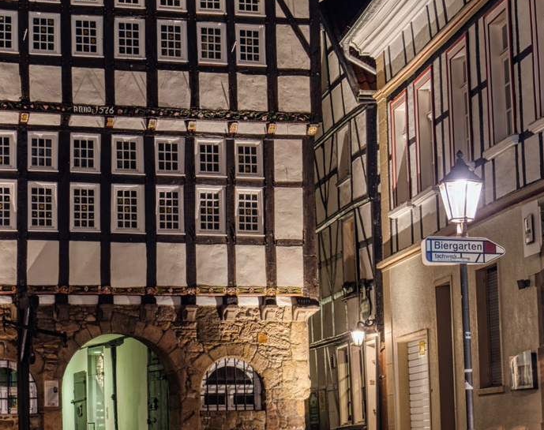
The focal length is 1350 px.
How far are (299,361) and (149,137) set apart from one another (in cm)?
523

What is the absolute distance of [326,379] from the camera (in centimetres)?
3030

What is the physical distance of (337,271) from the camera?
1151 inches

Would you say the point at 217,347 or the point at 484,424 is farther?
the point at 217,347

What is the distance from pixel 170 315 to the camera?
2547 centimetres

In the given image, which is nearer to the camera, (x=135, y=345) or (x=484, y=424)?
(x=484, y=424)

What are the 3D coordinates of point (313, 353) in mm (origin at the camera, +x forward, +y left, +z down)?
(31485, -978, 3230)

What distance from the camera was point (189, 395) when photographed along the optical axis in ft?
83.7

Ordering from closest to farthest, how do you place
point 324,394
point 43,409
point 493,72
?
1. point 493,72
2. point 43,409
3. point 324,394

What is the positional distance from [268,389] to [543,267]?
8.96 meters

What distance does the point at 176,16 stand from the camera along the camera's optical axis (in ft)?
86.6

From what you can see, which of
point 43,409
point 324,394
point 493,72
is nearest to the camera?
point 493,72

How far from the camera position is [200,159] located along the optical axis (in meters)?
26.2

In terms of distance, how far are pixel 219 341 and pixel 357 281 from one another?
346 centimetres

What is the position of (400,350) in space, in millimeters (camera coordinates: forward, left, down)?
(25387, -2418, 2554)

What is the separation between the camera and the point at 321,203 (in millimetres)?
30740

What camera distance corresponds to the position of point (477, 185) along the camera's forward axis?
1409 cm

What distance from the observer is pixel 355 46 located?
27450 mm

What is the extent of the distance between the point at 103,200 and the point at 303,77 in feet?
15.7

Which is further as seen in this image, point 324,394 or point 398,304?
point 324,394

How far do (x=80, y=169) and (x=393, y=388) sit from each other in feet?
23.7

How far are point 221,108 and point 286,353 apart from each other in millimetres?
4938

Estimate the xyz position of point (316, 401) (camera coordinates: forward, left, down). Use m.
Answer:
(31.18, -1.03, 4.34)
